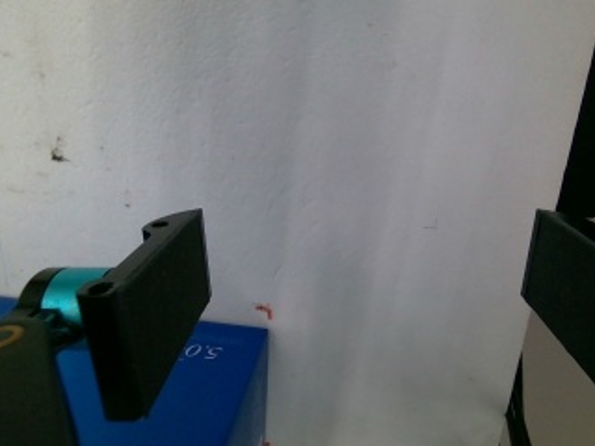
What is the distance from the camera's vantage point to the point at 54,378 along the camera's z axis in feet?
0.187

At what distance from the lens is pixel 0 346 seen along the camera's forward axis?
0.211 feet

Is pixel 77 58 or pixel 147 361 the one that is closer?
pixel 147 361

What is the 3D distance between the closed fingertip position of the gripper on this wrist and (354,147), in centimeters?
9.6

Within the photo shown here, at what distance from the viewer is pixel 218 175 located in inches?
8.29

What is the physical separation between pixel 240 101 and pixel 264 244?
74 millimetres

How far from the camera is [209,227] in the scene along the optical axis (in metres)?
0.219

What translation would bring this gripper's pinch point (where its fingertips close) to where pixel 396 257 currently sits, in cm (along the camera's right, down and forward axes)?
(3.3, 1.1, 9.7)

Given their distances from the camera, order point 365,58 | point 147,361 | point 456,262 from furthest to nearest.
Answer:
point 456,262 > point 365,58 > point 147,361

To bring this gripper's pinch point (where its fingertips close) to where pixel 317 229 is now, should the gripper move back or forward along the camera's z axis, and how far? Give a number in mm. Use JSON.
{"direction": "forward", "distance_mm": 99}

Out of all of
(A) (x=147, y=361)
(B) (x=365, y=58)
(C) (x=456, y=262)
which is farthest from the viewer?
(C) (x=456, y=262)

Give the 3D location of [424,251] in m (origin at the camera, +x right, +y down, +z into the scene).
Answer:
(0.067, 0.015, 0.206)

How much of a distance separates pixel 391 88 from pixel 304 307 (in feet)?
0.404

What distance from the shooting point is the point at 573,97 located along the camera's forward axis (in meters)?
0.177

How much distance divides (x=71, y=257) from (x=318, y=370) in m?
0.153

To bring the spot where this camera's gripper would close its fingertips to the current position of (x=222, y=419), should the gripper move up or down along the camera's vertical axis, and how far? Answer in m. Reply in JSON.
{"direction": "down", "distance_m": 0.074}

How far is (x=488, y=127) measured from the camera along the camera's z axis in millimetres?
186

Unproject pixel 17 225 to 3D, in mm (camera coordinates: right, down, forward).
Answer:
(-153, 2, 234)

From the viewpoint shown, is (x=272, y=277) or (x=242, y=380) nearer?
(x=242, y=380)

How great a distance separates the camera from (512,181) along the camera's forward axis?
19.1cm

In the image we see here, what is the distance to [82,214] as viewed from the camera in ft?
0.745

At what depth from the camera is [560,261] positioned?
0.086m

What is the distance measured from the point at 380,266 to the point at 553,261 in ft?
0.408

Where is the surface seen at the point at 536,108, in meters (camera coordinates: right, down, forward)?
(0.113, -0.054, 0.181)

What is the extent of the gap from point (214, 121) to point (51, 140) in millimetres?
87

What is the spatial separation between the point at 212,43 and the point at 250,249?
0.339 ft
